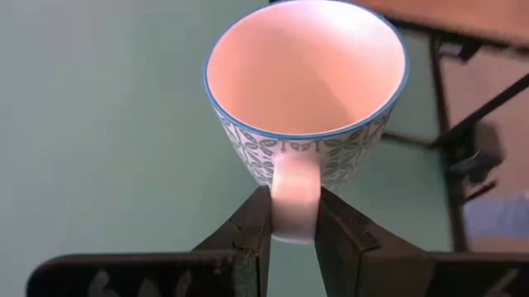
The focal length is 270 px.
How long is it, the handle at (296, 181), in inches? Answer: Probably 1.3 inches.
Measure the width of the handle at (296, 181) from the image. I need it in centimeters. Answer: Best guess: 1.6 centimeters.
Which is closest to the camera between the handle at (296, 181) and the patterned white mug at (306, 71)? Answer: The handle.
